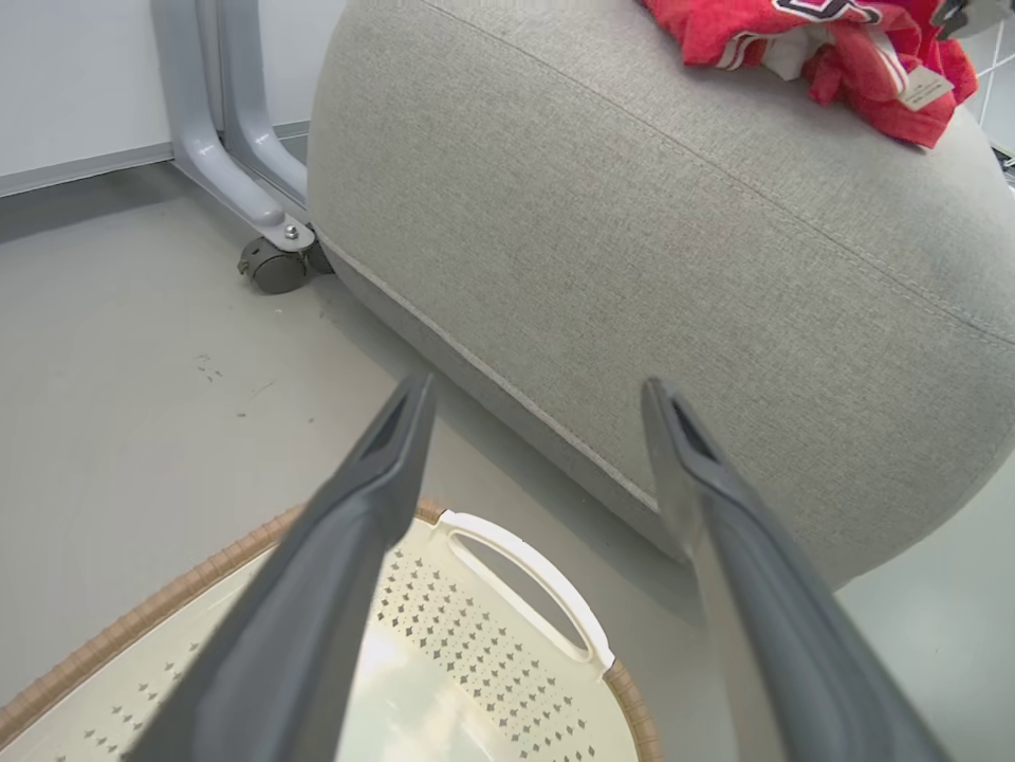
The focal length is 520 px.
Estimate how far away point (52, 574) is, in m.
0.332
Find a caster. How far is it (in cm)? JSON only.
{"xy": [274, 264], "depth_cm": 53.3}
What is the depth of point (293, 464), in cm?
43.6
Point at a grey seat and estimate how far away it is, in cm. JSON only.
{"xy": [690, 212], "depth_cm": 28.8}
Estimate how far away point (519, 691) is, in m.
0.315
